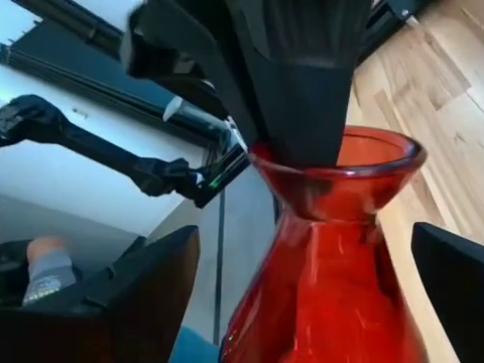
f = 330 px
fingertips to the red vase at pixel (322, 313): 33 millimeters.
